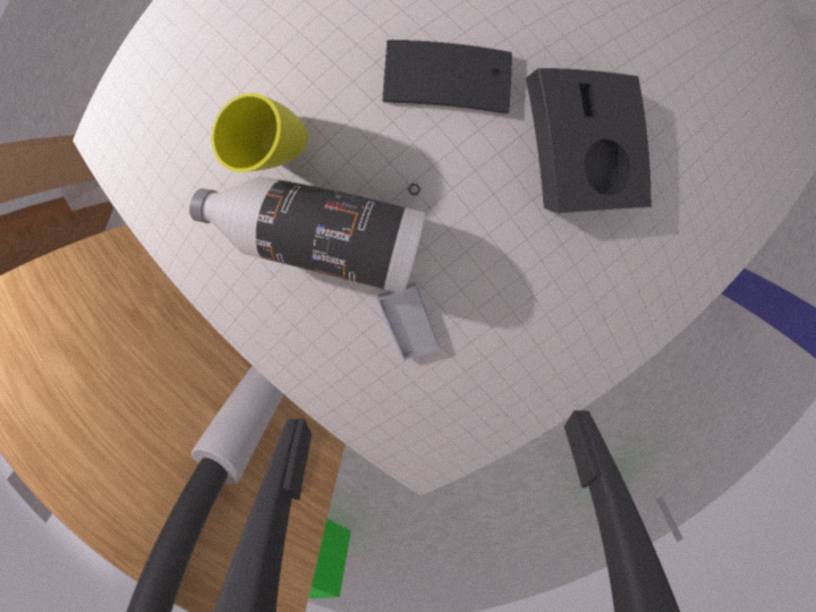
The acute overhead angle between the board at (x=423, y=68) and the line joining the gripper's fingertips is 5°.
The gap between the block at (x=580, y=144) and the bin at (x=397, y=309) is 0.134 meters.
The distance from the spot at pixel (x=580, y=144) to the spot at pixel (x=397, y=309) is 0.217 meters.
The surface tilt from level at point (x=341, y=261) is 19°.
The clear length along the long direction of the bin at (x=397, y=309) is 0.066 meters.
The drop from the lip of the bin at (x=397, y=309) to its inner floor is 0.010 meters.
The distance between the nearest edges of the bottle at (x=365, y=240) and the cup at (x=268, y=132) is 0.006 meters.
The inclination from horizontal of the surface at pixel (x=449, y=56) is 0°.
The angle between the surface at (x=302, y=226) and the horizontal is 14°.
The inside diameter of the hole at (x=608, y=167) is 0.047 meters.
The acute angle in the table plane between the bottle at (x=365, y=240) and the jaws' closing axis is 16°.
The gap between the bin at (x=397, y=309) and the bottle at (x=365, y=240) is 0.011 meters.
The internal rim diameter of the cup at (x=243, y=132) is 0.052 meters.
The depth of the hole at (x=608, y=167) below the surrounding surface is 0.019 meters.
